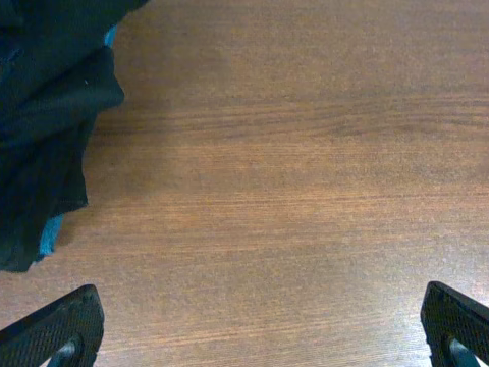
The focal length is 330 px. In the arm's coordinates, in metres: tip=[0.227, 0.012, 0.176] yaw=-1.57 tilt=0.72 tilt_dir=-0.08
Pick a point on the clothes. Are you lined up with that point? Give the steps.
Clothes: pixel (9, 122)
Where the gripper would land, going straight down: (246, 281)
Gap right in the picture ≈ -0.137 m
Gap up in the picture ≈ 0.086 m
Picture right, in the arm's axes = (cos(yaw), sin(yaw)) = (cos(-1.57), sin(-1.57)) = (0.001, -1.000)
Picture up, in the arm's axes = (-sin(yaw), cos(yaw)) = (1.000, 0.001)
Move = gap right × picture right + gap up × picture up = -0.137 × (0.001, -1.000) + 0.086 × (1.000, 0.001) = (0.086, 0.137) m
Goal = tip + move = (0.227, 0.012) + (0.086, 0.137) = (0.313, 0.149) m
Distance to move = √(0.086² + 0.137²) = 0.162 m
Lined up (within 0.02 m)? 0.162 ≥ 0.02, so no
